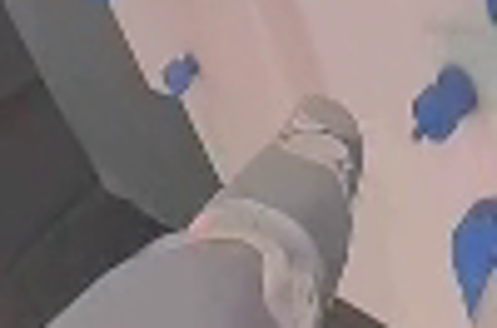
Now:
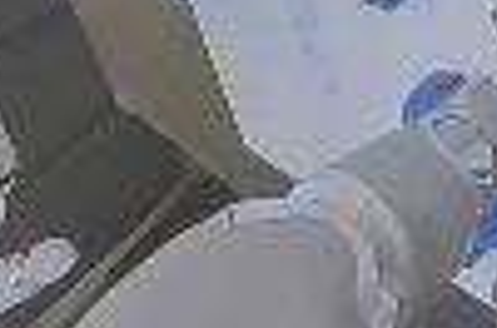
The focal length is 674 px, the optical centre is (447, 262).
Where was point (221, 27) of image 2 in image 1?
[222, 135]
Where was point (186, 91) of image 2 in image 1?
[182, 189]
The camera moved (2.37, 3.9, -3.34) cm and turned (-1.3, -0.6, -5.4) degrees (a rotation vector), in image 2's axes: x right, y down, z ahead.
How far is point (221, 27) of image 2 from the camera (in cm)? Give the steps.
Same point in image 1: (222, 135)
Lens distortion: too large to triangulate
Depth ≈ 39.1 cm
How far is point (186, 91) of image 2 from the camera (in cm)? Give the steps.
Same point in image 1: (182, 189)
Lens distortion: too large to triangulate
Depth ≈ 53.0 cm
